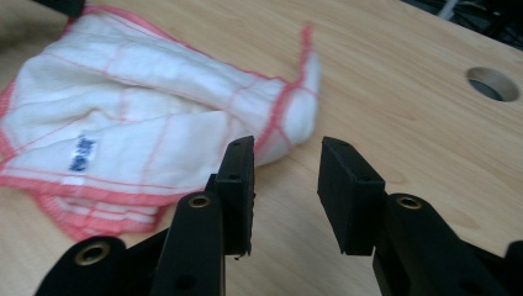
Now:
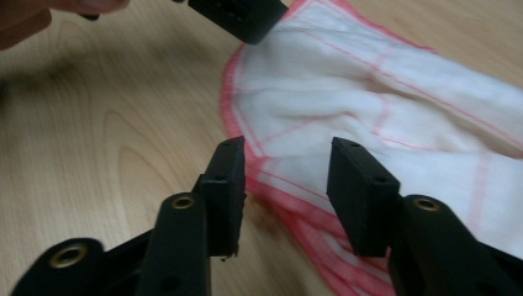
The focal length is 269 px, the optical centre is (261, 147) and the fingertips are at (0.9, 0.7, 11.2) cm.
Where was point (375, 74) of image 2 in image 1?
[108, 77]
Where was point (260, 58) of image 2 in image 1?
[31, 81]
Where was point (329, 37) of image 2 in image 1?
[70, 54]
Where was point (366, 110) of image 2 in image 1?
[105, 103]
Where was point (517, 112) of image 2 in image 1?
[193, 82]
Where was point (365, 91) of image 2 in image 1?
[111, 90]
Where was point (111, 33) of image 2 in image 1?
out of view
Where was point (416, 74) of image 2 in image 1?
[131, 71]
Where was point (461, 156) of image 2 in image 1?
[155, 120]
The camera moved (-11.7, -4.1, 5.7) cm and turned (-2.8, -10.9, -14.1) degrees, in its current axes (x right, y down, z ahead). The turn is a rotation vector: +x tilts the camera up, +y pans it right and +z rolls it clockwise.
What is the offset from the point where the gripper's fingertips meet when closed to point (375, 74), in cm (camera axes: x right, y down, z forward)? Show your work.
Same point in image 1: (108, 77)
Lens distortion: small
Without the rotation = (108, 77) rotated by (2.8, 10.9, 14.1) degrees = (189, 42)
Parallax in x = 189 - 375 = -186 px
Pixels from centre = 189 - 261 = -72 px
Depth = (focal length * move right - pixels from centre * move ahead) / parallax = (269 * (-11.7) - (-72) * 5.7) / (-186) = (-3147.3 - (-410.4)) / (-186) = -2736.9 / (-186) = 14.7 cm
Right of the camera = (x - centre x) * depth / focal length = (375 - 261) * 14.7 / 269 = 6.2 cm
Down from the camera = (y - centre y) * depth / focal length = (74 - 147) * 14.7 / 269 = -4.0 cm
From the fingertips = (right, down, depth) - fingertips = (6.2, -4.0, 14.7) - (0.9, 0.7, 11.2) = (5.3, -4.7, 3.5) cm
Between the fingers? no
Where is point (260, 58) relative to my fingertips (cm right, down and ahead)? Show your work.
Same point in image 1: (31, 81)
Lens distortion: small
Without the rotation = (31, 81) rotated by (2.8, 10.9, 14.1) degrees = (126, 33)
Parallax in x = 126 - 260 = -134 px
Pixels from centre = 126 - 261 = -135 px
Depth = (focal length * move right - pixels from centre * move ahead) / parallax = (269 * (-11.7) - (-135) * 5.7) / (-134) = (-3147.3 - (-769.5)) / (-134) = -2377.8 / (-134) = 17.7 cm
Right of the camera = (x - centre x) * depth / focal length = (260 - 261) * 17.7 / 269 = -0.1 cm
Down from the camera = (y - centre y) * depth / focal length = (58 - 147) * 17.7 / 269 = -5.9 cm
From the fingertips = (right, down, depth) - fingertips = (-0.1, -5.9, 17.7) - (0.9, 0.7, 11.2) = (-1.0, -6.6, 6.5) cm
Between the fingers? no
